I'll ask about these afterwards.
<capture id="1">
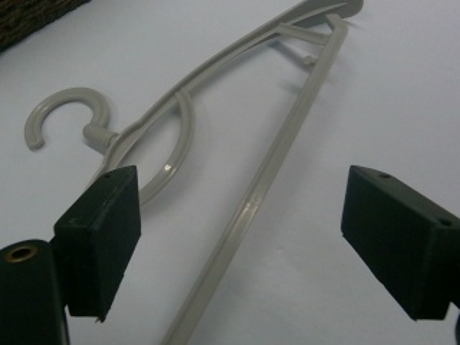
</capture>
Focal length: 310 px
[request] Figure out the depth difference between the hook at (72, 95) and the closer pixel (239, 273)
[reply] 5.8cm
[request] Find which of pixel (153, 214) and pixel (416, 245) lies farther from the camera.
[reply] pixel (153, 214)
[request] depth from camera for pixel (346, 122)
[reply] 22.9cm
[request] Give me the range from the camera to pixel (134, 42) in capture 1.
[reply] 26.9cm
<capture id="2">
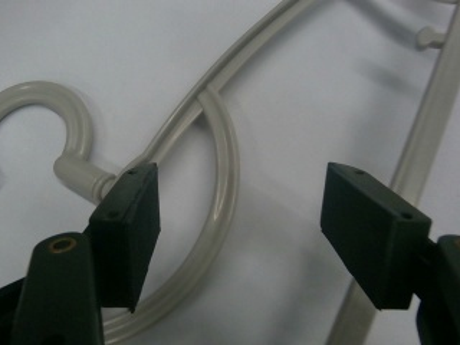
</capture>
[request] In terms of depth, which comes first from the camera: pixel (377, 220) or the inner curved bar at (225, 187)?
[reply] pixel (377, 220)
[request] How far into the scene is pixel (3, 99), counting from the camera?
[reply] 14.7cm
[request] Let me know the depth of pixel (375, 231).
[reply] 7.6cm
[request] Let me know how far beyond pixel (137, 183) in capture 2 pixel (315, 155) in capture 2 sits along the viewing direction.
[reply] 6.3cm
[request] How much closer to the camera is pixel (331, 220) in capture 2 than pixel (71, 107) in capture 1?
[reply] 14.1cm
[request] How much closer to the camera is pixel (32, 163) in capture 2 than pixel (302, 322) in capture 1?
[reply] 2.7cm
